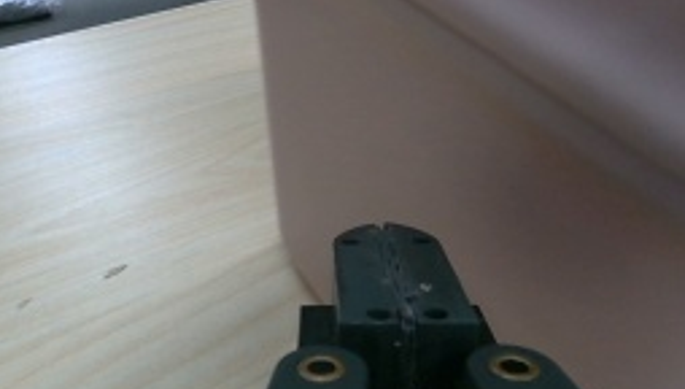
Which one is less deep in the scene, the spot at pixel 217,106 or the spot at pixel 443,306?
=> The spot at pixel 443,306
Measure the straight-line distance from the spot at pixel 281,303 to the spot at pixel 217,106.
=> 5.5 in
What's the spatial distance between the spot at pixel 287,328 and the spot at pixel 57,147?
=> 6.3 in
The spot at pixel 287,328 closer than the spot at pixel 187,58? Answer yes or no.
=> Yes
